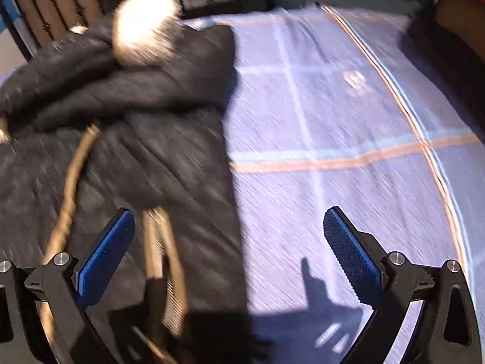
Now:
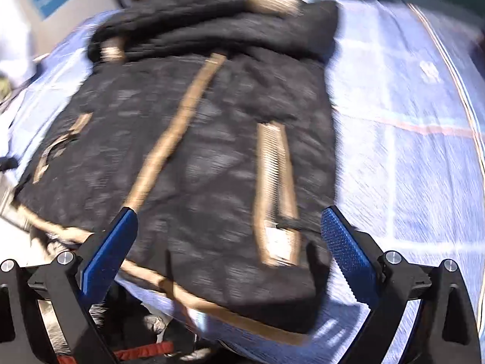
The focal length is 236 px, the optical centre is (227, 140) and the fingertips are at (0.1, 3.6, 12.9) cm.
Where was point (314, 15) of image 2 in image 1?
[197, 53]
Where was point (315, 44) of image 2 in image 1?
[202, 90]
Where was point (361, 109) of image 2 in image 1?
[274, 158]
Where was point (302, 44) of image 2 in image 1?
[183, 96]
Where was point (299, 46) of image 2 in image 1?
[179, 100]
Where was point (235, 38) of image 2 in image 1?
[103, 109]
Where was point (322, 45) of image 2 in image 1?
[214, 86]
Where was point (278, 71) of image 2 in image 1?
[157, 140]
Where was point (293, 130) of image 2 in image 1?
[180, 219]
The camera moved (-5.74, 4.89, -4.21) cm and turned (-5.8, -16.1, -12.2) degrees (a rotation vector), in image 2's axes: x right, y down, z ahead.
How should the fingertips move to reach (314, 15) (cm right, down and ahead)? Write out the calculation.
Match in image 1: (197, 53)
Lens distortion: too large to triangulate
Depth by eye ≈ 26.2 cm
Right of the camera ≈ 11.3 cm
Down from the camera ≈ -16.4 cm
Offset = (right, down, depth) - fingertips = (11.3, -16.4, 26.2) - (0.1, 3.6, 12.9) = (11.2, -20.0, 13.3) cm
Between the fingers? no
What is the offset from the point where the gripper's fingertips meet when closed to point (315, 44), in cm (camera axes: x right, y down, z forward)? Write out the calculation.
Match in image 1: (202, 90)
Lens distortion: too large to triangulate
Depth by eye ≈ 26.7 cm
Right of the camera ≈ 11.1 cm
Down from the camera ≈ -12.2 cm
Offset = (right, down, depth) - fingertips = (11.1, -12.2, 26.7) - (0.1, 3.6, 12.9) = (11.0, -15.8, 13.8) cm
Between the fingers? no
